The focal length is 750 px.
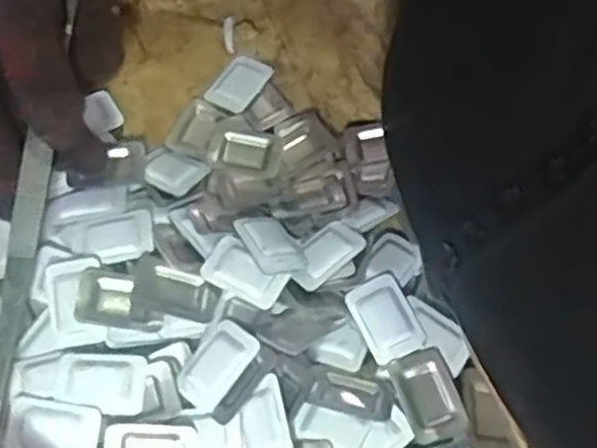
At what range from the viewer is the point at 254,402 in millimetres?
336

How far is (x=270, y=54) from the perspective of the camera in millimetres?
448

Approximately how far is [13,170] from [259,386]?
5.75 inches

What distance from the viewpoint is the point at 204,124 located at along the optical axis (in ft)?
1.37

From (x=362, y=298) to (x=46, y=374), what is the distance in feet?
0.49

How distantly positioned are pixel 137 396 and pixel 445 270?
14.9cm

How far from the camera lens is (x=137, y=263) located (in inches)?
14.05

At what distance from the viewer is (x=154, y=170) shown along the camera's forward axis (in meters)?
0.40

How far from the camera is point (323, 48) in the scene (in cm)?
43.8

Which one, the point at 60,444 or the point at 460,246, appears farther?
the point at 60,444

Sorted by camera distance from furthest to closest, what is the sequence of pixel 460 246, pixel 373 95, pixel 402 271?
pixel 373 95 → pixel 402 271 → pixel 460 246

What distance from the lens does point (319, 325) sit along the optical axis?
36.0 centimetres

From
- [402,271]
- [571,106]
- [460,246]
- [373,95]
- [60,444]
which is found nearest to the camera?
[571,106]

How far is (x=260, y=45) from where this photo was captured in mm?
450

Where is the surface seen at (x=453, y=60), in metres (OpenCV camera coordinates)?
(0.059, -0.062, 0.282)

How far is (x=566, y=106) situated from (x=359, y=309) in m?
0.15

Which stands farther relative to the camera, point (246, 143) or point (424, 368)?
point (246, 143)

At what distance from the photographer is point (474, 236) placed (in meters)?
0.28

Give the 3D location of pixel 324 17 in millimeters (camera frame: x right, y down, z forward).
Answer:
(15, -123, 444)

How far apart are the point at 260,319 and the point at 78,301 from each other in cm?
8.5

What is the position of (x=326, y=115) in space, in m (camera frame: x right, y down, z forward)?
(0.016, -0.064, 0.435)

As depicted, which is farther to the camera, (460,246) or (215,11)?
(215,11)

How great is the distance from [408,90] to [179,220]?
13.7 cm
